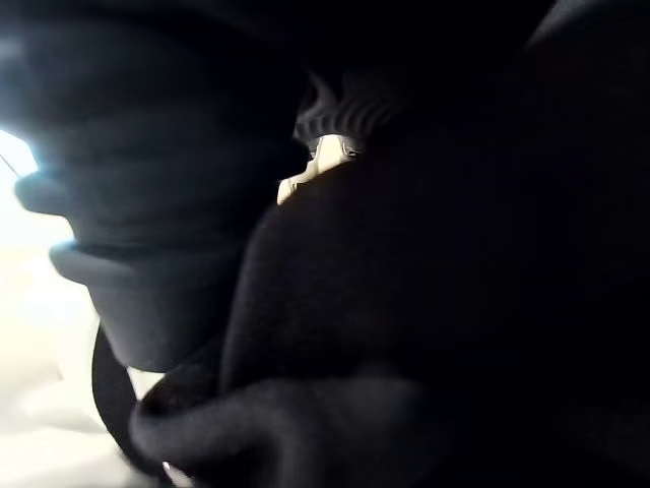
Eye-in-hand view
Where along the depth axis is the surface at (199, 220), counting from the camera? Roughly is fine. 7 centimetres, roughly.
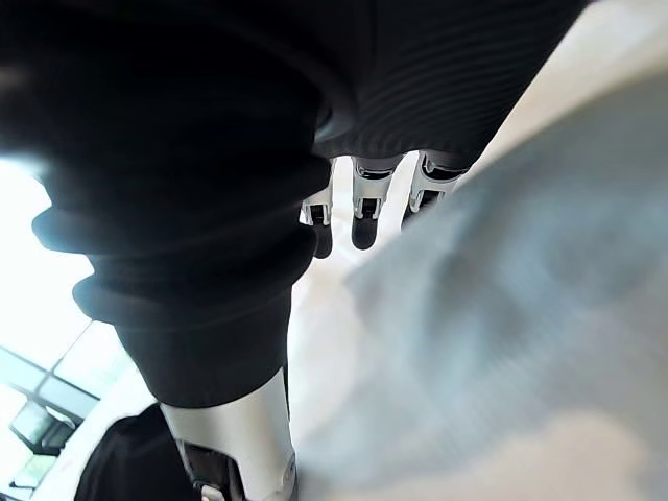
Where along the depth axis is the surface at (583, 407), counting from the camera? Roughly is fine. 7 centimetres, roughly.
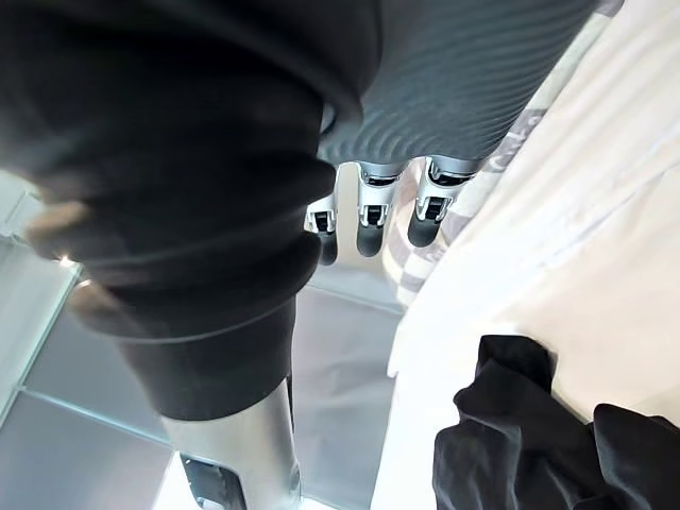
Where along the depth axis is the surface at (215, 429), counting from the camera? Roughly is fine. 8 centimetres, roughly.
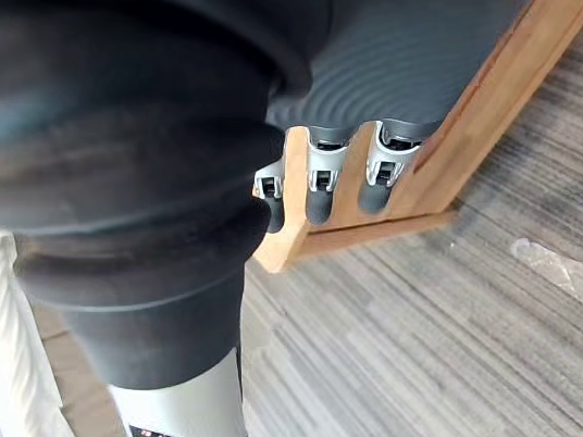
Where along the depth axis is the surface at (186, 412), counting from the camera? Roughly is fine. 7 centimetres, roughly.
